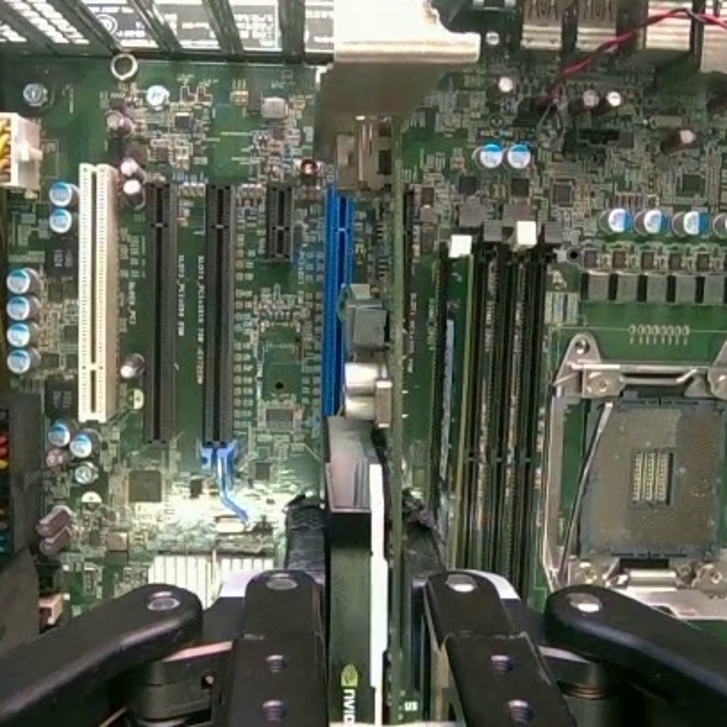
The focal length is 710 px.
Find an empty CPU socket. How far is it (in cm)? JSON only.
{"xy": [651, 476], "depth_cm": 25.3}
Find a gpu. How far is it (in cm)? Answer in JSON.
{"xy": [354, 540], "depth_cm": 13.2}
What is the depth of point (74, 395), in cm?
24.4
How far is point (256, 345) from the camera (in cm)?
24.8
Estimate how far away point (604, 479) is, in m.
0.25
